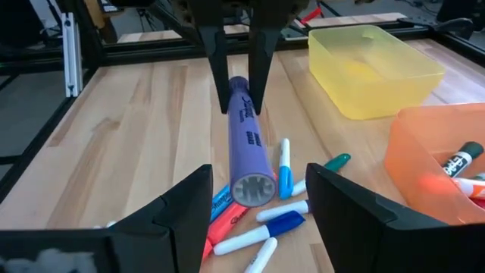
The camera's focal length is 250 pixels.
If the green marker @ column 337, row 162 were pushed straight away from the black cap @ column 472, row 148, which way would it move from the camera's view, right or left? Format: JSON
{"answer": "left"}
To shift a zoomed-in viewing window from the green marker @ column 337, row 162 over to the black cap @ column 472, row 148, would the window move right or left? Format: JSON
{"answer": "right"}
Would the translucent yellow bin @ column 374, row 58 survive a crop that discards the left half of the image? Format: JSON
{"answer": "yes"}
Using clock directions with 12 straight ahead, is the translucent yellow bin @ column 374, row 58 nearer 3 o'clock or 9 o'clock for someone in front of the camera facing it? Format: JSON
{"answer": "9 o'clock"}
